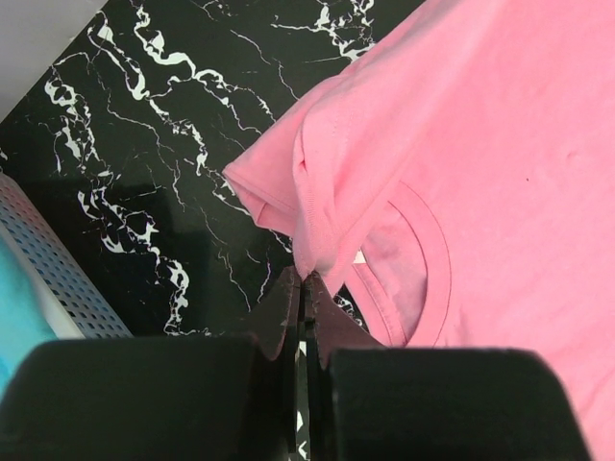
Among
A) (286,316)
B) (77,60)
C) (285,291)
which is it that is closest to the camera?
(286,316)

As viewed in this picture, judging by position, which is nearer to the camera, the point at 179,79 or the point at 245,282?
the point at 245,282

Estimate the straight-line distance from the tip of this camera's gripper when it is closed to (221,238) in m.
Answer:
0.192

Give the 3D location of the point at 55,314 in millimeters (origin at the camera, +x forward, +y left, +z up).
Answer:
(233, 160, -51)

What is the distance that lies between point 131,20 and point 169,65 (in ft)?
0.225

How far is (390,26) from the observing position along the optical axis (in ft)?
1.018

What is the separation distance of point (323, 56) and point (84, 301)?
283 mm

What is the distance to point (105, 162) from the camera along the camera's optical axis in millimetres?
358

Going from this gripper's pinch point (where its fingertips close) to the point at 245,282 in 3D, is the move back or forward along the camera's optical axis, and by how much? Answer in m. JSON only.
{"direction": "forward", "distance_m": 0.168}

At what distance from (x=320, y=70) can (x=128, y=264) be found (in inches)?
9.63

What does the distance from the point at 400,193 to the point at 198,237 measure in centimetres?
17.6

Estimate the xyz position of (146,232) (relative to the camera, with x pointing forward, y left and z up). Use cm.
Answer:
(34.2, 14.9, 0.1)

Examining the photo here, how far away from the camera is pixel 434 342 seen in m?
0.277

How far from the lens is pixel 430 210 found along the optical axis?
0.287 meters

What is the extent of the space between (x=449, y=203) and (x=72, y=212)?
345 millimetres

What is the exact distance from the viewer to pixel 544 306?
10.48 inches

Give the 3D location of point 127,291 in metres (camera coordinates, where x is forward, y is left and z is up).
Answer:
(0.341, 0.166, -0.052)

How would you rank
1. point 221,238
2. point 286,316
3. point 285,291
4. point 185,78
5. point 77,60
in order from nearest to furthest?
point 286,316 < point 285,291 < point 221,238 < point 185,78 < point 77,60

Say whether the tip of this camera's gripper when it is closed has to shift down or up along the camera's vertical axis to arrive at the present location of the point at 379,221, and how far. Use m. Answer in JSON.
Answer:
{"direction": "up", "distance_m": 0.029}

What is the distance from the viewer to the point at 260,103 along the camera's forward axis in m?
0.329

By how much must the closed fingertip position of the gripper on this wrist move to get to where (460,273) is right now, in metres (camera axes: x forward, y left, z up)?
(0.129, -0.115, -0.010)

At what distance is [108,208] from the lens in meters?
0.352

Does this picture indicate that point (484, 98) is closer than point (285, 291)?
No

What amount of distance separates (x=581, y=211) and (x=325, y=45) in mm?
240

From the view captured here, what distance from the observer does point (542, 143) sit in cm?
27.6

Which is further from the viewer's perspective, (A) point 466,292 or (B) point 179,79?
(B) point 179,79

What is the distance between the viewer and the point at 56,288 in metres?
0.271
